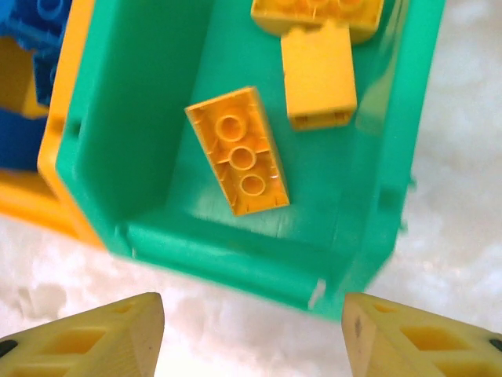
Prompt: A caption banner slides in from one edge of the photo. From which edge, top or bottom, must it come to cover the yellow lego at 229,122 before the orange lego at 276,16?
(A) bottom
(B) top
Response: A

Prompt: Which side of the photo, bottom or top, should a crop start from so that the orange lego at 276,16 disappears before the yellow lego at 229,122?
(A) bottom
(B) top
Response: B

